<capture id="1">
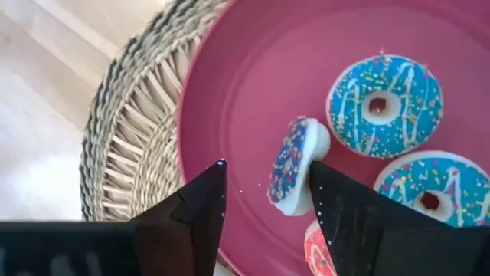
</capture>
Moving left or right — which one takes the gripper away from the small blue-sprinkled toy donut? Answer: Left
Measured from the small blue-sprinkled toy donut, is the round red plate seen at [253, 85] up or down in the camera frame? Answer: Up
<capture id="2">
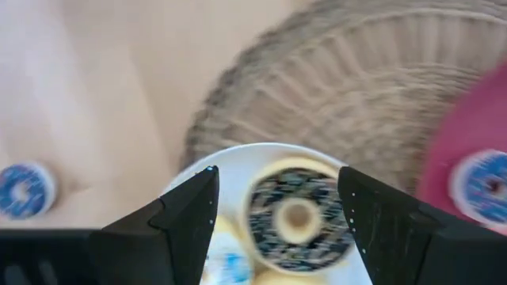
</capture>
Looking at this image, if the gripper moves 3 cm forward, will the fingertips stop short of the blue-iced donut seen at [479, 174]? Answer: Yep
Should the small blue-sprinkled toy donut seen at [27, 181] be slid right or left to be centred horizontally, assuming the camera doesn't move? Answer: Right
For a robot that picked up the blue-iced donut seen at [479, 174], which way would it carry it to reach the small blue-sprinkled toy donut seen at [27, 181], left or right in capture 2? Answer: Left
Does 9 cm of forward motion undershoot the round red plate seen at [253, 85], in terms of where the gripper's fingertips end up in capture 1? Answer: Nope
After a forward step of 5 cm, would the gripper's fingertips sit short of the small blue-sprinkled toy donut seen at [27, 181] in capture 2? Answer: Yep
